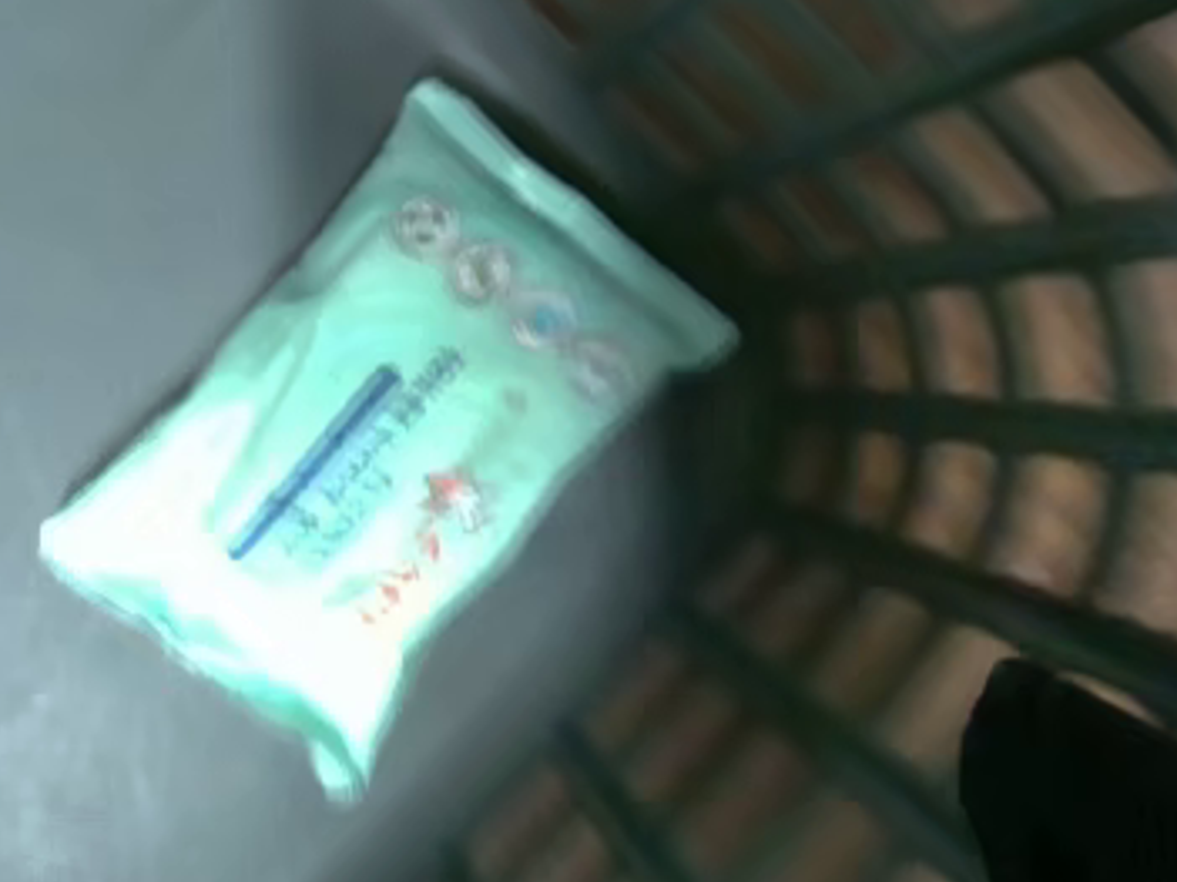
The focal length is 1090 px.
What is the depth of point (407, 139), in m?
0.226
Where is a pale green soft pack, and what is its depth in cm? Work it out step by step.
Pixel: (471, 330)
Opposite edges: (196, 665), (584, 203)
Span in the image = sqrt((584 - 196)^2 + (665 - 203)^2) = 603 px
Real span ≈ 12.1 cm
Distance = focal length * real span / span in the image = 1090 * 12.1 / 603 = 21.9 cm
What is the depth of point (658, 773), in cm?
20.3
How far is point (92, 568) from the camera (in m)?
0.220
